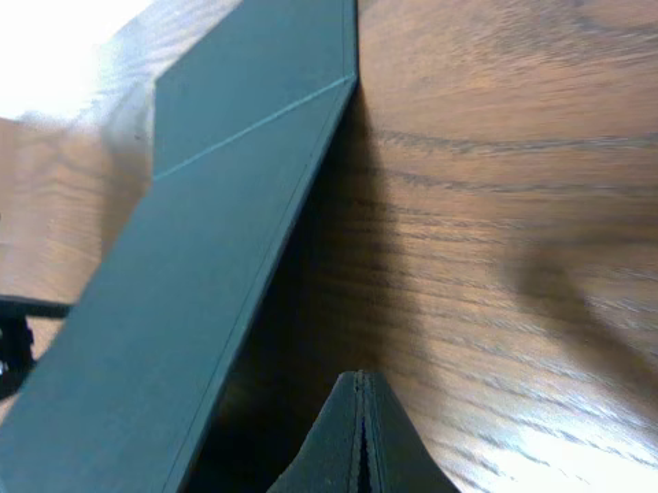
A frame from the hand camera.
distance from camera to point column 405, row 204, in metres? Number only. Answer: 0.149
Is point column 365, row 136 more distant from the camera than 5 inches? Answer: Yes
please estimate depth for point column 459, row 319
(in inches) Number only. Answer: 5.1
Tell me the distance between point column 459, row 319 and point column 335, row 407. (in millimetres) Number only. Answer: 64
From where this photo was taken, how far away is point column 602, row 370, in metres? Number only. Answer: 0.100
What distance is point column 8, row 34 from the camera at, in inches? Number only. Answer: 20.8
